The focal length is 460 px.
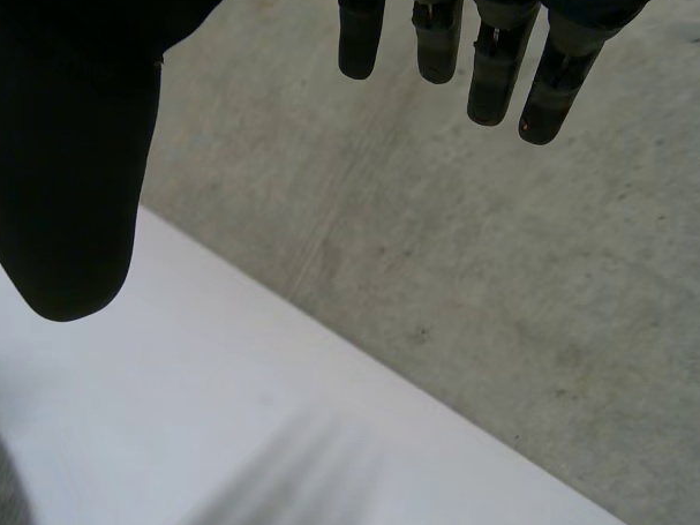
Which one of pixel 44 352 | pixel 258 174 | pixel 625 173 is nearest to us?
pixel 44 352

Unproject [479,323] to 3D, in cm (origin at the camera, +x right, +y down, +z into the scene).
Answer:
(18.3, 8.7, 64.9)

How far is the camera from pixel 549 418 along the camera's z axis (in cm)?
63.1

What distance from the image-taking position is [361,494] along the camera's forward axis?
41.3cm

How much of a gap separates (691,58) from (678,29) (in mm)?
38

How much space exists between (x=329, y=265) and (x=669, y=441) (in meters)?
0.511

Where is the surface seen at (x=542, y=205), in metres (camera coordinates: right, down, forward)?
(0.257, -0.075, 0.607)

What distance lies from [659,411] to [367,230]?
453mm

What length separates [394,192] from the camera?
0.670 meters

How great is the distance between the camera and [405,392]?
64.5 centimetres

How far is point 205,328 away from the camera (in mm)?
542

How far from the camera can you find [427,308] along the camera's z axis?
2.203 feet

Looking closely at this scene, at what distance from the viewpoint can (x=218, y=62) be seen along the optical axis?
744 mm

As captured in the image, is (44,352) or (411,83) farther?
(411,83)

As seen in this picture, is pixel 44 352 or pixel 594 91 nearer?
pixel 44 352

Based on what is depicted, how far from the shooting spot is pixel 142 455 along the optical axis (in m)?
0.347

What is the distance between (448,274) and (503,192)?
5.37 inches

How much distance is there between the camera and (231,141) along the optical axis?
0.750 meters

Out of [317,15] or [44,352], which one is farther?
[317,15]

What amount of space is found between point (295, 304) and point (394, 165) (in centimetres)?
27.0

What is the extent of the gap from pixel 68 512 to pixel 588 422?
60.1cm

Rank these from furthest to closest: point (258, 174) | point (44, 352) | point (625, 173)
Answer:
1. point (258, 174)
2. point (625, 173)
3. point (44, 352)

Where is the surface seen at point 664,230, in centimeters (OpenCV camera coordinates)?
(39.0, -4.0, 56.3)
